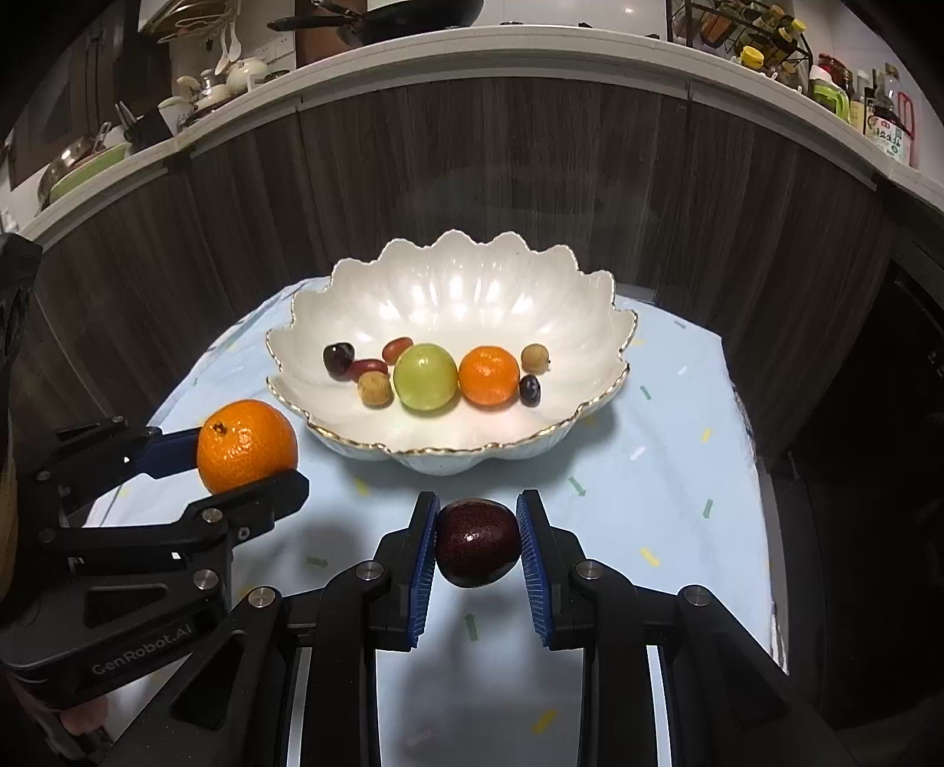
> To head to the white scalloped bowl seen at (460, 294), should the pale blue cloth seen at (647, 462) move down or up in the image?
up
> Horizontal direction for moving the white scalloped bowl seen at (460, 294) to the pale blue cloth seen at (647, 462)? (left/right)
right
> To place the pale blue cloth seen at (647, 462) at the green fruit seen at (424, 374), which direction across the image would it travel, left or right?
left
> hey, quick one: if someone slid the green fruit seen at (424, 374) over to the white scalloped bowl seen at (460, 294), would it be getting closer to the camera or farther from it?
farther
